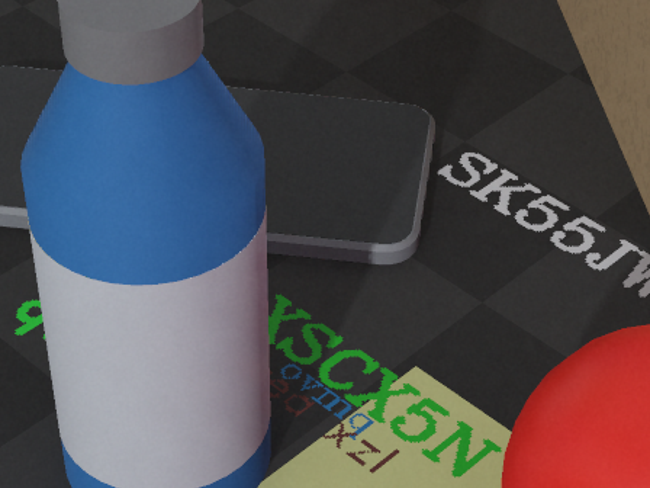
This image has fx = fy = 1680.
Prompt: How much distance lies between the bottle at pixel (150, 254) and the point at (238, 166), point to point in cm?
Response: 2.8

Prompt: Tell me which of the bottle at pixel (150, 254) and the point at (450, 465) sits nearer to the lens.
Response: bottle at pixel (150, 254)

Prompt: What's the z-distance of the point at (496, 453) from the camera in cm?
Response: 45.1

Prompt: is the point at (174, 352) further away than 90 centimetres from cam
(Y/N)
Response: N

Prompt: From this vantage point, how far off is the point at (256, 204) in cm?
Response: 38.2

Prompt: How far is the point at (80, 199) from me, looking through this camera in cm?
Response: 36.5

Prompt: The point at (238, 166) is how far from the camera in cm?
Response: 37.3

